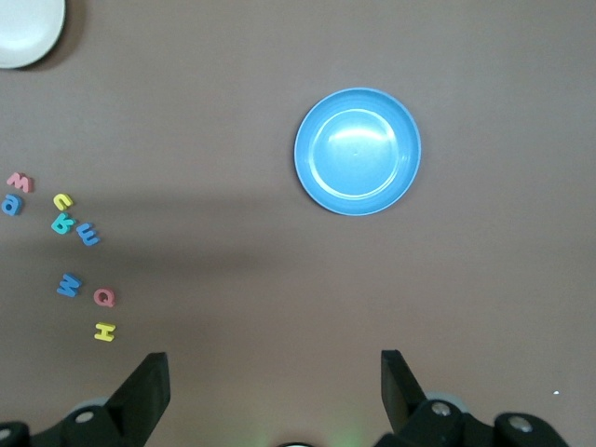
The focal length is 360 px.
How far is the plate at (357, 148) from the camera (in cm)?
55.6
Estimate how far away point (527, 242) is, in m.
0.61
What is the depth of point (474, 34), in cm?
54.1
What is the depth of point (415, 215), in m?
0.60
